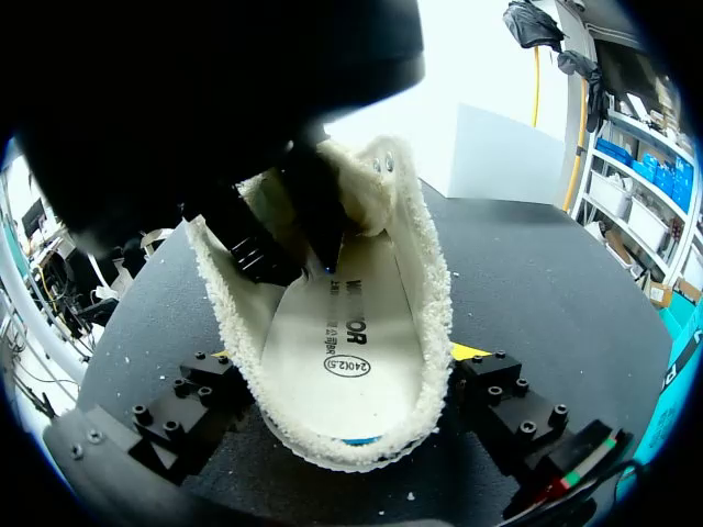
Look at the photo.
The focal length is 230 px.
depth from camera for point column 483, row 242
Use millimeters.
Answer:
It's 213 mm away.
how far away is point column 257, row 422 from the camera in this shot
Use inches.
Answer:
Estimated at 3.3 in.
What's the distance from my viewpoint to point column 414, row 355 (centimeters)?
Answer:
8.9 cm or so.
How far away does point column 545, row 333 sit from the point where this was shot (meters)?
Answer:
Depth: 0.118 m.
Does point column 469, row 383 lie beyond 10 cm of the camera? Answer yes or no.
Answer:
no
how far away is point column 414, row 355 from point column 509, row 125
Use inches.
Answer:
The distance is about 13.8 in.
